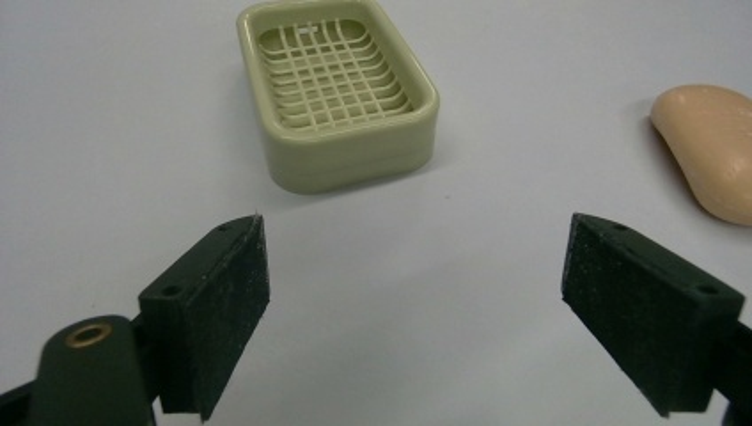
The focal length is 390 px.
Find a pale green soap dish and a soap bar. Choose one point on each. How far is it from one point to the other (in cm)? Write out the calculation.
Pale green soap dish: pixel (346, 94), depth ≈ 20.2 cm
Soap bar: pixel (701, 114), depth ≈ 19.6 cm
Offset across the image ≈ 18.2 cm
Depth offset = 20.2 - 19.6 = 0.6 cm
Total distance = √(offset across the image² + depth offset²) = √(18.2² + 0.6²) = 18.2 cm
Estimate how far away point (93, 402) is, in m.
0.05
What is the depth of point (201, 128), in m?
0.21
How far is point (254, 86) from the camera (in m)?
0.18
